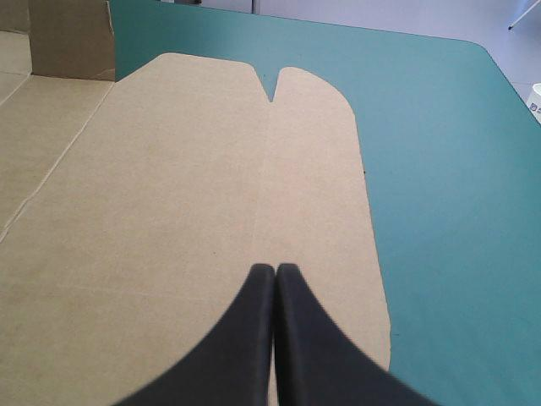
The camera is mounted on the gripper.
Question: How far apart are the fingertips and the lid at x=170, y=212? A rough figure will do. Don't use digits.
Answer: Twenty-three centimetres

